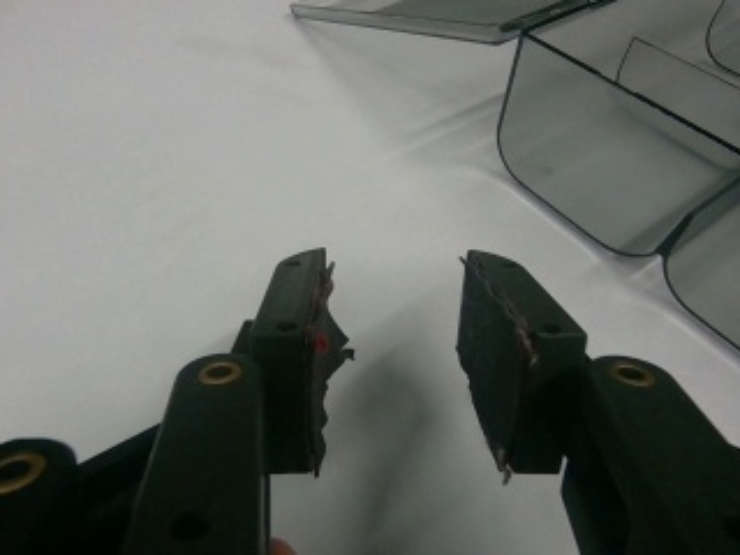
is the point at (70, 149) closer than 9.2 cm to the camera no
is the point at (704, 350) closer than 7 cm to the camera no
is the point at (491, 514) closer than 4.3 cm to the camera no
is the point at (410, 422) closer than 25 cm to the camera yes
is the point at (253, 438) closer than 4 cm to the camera no
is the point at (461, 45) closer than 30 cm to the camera yes
